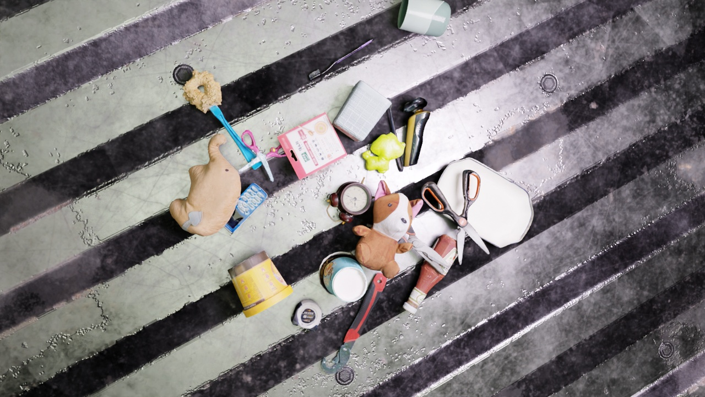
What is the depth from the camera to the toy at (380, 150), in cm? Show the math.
Edges: (397, 137), (366, 169)
Physical span across the view: about 10.6 cm
Apparent span = sqrt((397 - 366)^2 + (169 - 137)^2) = 45 px
Focal length: about 510 px
Distance = focal length * physical span / apparent span = 510 * 10.6 / 45 = 120.1 cm
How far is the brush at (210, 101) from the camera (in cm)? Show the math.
Edges: (184, 68), (255, 157)
Physical span across the view: about 25.6 cm
Apparent span = sqrt((255 - 184)^2 + (157 - 68)^2) = 114 px
Distance = focal length * physical span / apparent span = 510 * 25.6 / 114 = 114.5 cm
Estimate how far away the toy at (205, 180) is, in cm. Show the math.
Edges: (225, 135), (177, 223)
Physical span across the view: about 22.0 cm
Apparent span = sqrt((225 - 177)^2 + (223 - 135)^2) = 100 px
Distance = focal length * physical span / apparent span = 510 * 22.0 / 100 = 112.2 cm
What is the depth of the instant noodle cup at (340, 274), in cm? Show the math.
Edges: (344, 251), (344, 302)
Physical span across the view: about 11.5 cm
Apparent span = 302 - 251 = 51 px
Distance = focal length * physical span / apparent span = 510 * 11.5 / 51 = 115.0 cm
